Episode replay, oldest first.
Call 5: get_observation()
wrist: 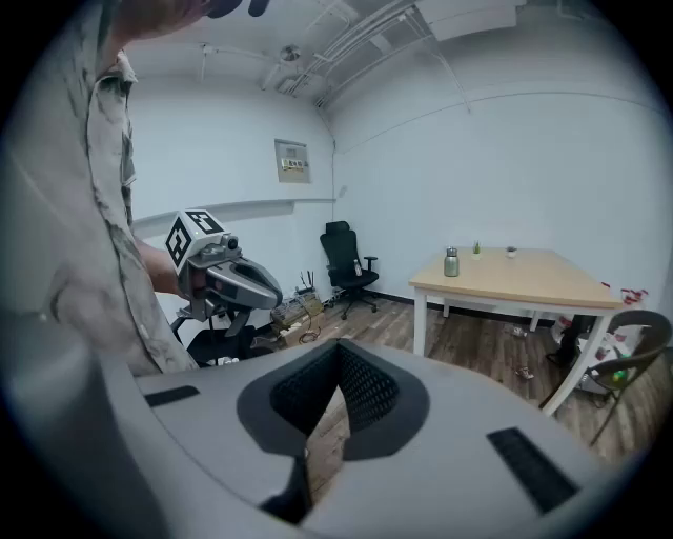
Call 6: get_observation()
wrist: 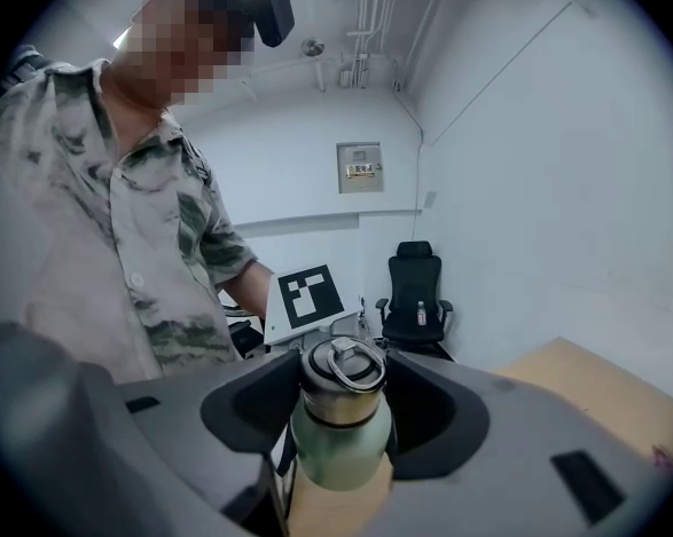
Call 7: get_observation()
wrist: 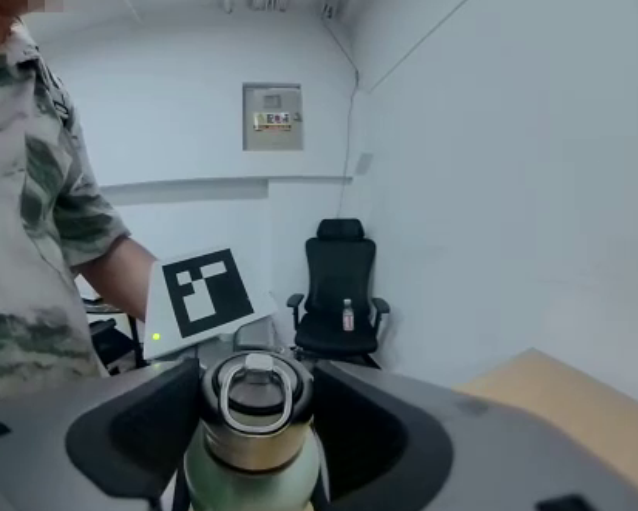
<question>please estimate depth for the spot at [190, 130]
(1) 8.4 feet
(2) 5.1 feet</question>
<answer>2</answer>
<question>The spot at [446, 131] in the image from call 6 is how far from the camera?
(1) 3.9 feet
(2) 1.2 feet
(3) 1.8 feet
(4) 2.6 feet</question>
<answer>1</answer>
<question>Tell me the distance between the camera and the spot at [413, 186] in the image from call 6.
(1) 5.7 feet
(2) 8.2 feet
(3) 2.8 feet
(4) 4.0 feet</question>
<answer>1</answer>
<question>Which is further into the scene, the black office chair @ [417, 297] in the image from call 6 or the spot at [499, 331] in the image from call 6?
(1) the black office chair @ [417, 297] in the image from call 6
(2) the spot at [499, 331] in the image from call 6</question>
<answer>1</answer>
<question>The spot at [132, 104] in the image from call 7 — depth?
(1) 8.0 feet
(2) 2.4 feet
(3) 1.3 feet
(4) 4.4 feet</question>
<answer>4</answer>
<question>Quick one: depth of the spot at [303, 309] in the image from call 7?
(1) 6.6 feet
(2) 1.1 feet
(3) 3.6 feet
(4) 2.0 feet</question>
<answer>1</answer>
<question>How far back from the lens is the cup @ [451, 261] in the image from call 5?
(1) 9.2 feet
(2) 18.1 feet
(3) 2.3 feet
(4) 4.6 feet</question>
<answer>3</answer>
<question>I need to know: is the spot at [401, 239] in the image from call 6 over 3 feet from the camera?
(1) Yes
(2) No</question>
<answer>1</answer>
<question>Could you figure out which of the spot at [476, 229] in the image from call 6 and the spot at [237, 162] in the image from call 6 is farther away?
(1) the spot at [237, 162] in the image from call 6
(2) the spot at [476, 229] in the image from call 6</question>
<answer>1</answer>
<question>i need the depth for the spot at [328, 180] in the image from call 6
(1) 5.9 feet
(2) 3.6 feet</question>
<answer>1</answer>
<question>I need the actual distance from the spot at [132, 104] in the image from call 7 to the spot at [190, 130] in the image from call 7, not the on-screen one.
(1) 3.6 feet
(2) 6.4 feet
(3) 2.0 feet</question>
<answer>3</answer>
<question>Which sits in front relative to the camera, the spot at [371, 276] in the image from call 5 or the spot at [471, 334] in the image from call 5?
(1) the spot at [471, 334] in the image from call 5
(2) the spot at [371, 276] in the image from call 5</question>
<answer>1</answer>
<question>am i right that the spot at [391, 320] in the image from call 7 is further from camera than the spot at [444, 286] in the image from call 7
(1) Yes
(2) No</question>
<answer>1</answer>
